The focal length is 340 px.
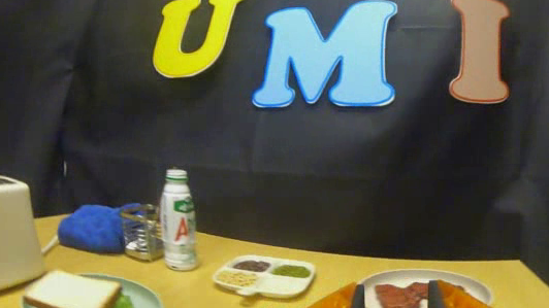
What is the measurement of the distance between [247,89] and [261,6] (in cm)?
25.8

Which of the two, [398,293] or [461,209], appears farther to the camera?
[461,209]

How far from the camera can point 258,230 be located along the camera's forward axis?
0.776 m

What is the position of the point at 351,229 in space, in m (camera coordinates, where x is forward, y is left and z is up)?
(0.699, -0.159, -0.187)

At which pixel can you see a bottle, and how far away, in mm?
[179, 220], 566 mm

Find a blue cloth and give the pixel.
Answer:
(90, 228)

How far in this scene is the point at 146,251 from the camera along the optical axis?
59.2 cm

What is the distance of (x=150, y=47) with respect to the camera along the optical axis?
94.7 cm

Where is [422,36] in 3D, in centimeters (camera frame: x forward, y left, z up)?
(64.6, -30.5, 30.1)

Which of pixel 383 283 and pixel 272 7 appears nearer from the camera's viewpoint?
pixel 383 283

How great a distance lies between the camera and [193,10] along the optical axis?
0.905m

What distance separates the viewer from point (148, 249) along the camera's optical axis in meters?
0.593

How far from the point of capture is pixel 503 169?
584 mm

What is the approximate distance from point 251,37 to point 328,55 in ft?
0.732

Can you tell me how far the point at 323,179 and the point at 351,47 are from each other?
0.339m

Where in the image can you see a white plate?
[473, 289]

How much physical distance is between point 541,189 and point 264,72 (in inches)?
27.74

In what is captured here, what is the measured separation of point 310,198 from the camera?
2.401 feet

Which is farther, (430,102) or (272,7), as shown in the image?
(272,7)

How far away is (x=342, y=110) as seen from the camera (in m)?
0.710

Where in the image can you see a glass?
[139,231]
